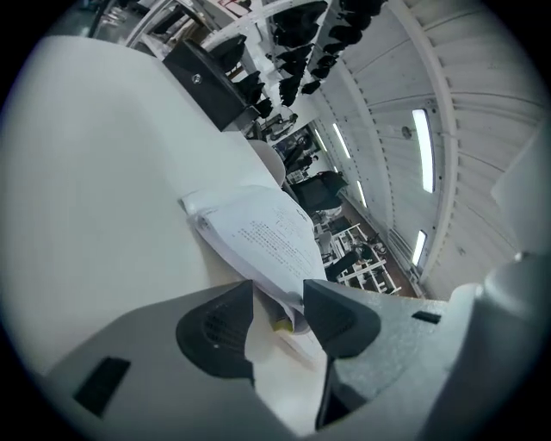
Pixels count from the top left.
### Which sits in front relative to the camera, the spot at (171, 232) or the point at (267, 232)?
The spot at (171, 232)

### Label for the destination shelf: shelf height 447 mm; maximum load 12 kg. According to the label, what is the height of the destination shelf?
The height of the destination shelf is 447 mm.

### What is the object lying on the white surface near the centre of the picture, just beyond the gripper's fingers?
A stack of printed paper

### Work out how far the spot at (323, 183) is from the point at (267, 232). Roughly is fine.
About 112 centimetres

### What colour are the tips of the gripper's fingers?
Black

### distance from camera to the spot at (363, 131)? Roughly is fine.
About 254 centimetres

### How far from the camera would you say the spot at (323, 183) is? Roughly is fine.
About 112 centimetres

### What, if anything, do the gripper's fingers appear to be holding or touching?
The edge of some paper sheets

